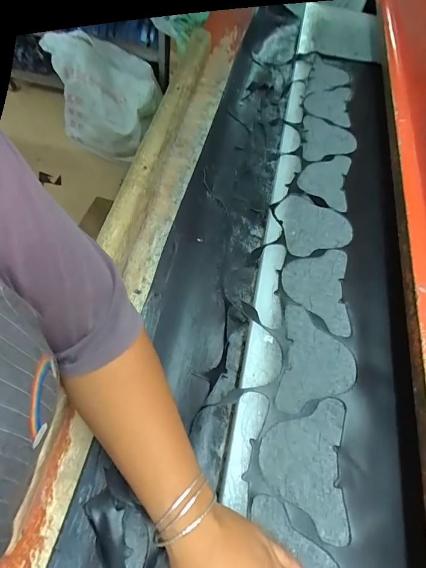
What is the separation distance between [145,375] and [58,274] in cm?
12.0

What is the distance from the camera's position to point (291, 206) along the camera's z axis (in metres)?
0.57

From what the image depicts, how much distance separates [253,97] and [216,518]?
0.71m

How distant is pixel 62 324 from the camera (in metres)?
0.30

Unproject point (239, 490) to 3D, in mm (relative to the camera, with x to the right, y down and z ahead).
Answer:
(27, 211, 367)

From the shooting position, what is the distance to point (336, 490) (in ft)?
1.23

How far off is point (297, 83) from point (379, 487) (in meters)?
0.68

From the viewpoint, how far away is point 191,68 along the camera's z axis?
66.6 centimetres

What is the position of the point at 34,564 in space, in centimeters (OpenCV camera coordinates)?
(-16.6, 26.0, 33.3)

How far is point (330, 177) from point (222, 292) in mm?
289

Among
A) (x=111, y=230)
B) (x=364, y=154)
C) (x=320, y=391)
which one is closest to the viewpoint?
(x=320, y=391)

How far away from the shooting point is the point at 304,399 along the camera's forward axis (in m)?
0.42

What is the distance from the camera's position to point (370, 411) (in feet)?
1.35

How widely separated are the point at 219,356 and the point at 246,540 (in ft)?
0.67

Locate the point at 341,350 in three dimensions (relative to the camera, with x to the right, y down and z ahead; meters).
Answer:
(0.164, 0.085, 0.458)

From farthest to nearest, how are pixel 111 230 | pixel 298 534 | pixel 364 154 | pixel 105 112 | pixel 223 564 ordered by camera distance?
1. pixel 105 112
2. pixel 364 154
3. pixel 111 230
4. pixel 298 534
5. pixel 223 564

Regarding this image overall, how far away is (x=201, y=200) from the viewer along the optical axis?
59.2 cm

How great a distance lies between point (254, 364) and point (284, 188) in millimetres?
312

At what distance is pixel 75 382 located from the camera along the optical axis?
318 mm

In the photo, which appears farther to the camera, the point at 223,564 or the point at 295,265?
the point at 295,265

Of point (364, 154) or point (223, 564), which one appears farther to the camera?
point (364, 154)

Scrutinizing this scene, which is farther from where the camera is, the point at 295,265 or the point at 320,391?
the point at 295,265

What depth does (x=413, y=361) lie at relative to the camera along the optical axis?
402mm
